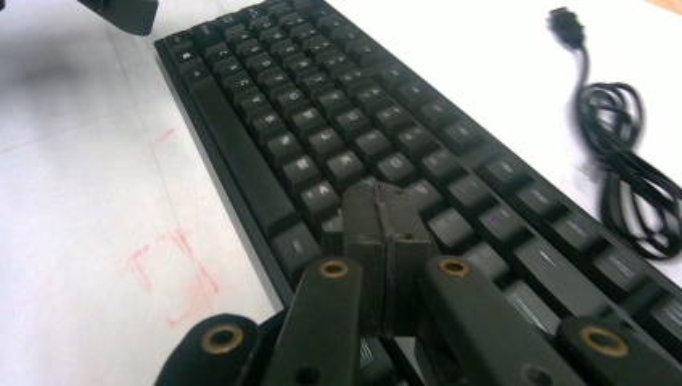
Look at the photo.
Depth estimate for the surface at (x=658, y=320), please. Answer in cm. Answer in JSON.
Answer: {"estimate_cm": 11.9}
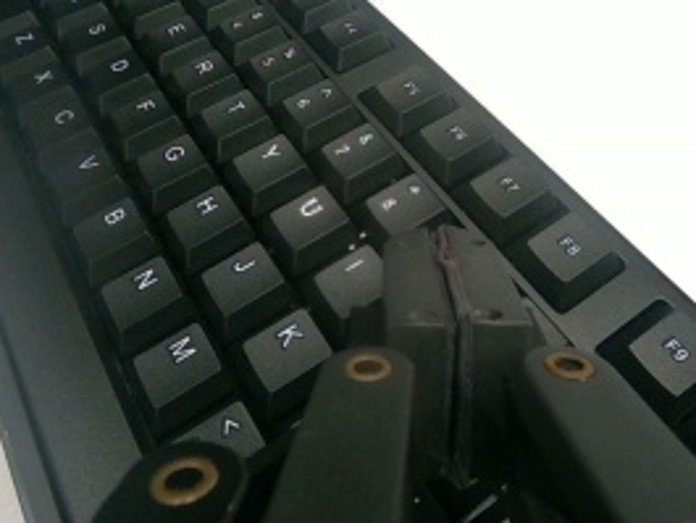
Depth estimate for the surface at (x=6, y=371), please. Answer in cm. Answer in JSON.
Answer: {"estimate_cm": 12.1}
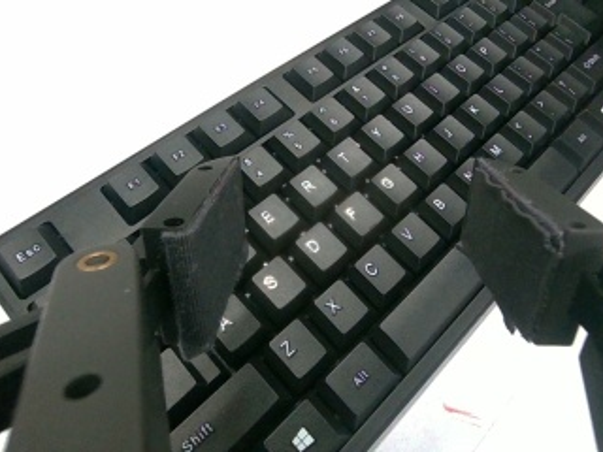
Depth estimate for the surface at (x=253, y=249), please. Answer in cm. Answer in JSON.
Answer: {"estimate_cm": 13.7}
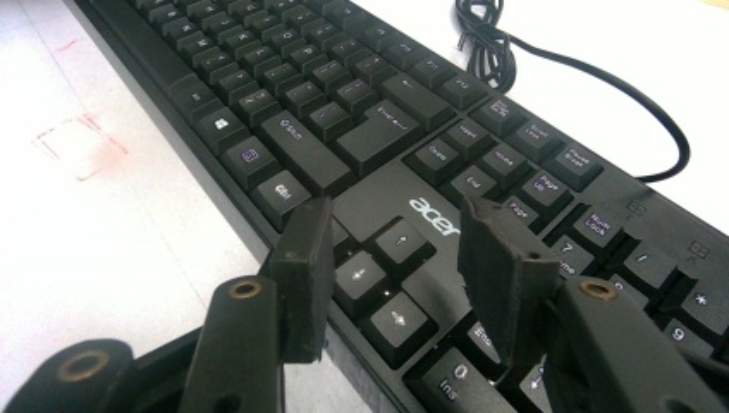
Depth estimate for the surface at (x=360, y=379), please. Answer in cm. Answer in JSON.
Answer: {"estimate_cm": 11.6}
